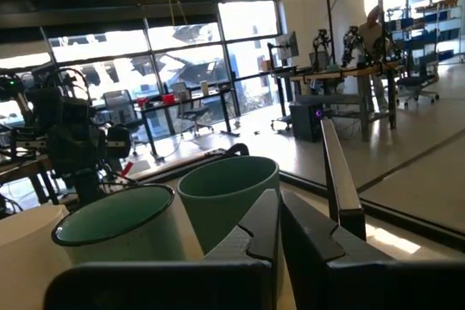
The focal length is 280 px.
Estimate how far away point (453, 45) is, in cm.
457.5
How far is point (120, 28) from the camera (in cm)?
386.4
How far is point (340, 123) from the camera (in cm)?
339.5
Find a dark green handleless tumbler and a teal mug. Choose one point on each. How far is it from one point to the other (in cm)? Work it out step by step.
Dark green handleless tumbler: pixel (218, 210), depth ≈ 21.5 cm
Teal mug: pixel (134, 231), depth ≈ 22.0 cm
Difference in the image plane ≈ 7.0 cm
Depth difference = 22.0 − 21.5 = 0.5 cm
Straight-line distance = √(difference in the image plane² + depth difference²) = √(7.0² + 0.5²) = 7.0 cm
